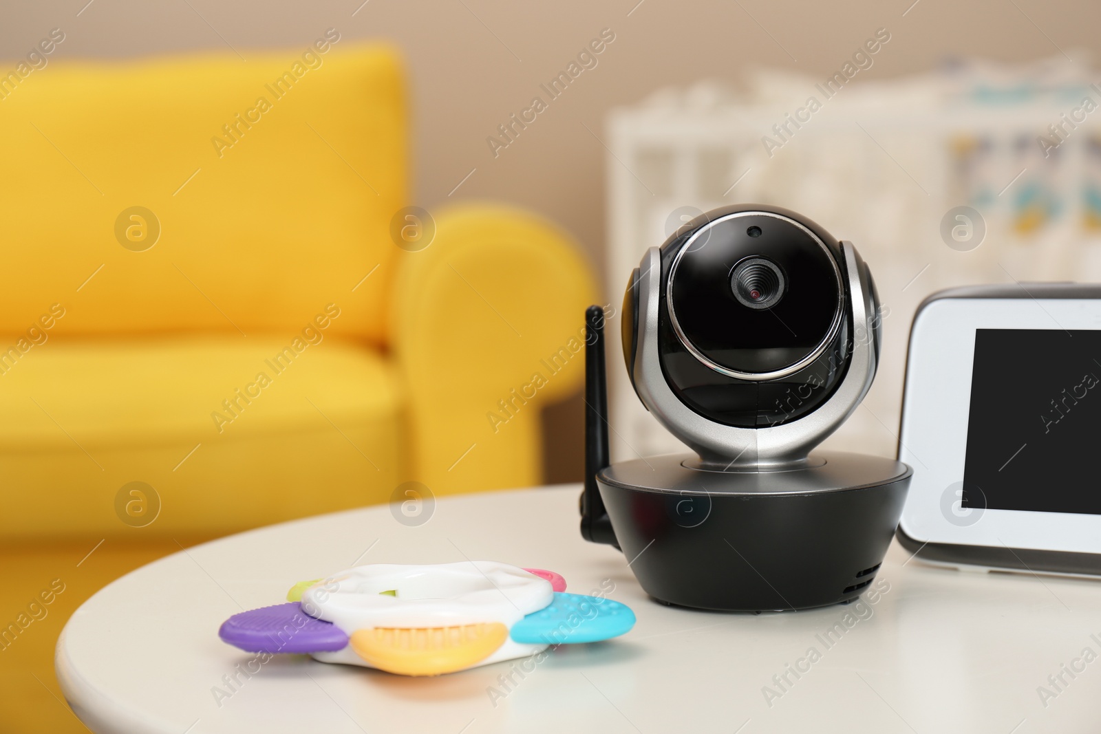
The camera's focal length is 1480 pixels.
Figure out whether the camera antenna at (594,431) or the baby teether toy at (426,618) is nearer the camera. baby teether toy
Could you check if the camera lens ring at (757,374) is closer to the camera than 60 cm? Yes.
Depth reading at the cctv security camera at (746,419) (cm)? 47.2
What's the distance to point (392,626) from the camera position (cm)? 41.2
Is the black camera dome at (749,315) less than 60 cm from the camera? Yes.
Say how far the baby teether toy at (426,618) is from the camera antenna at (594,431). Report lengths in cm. 12.1
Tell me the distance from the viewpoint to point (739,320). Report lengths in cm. 46.1
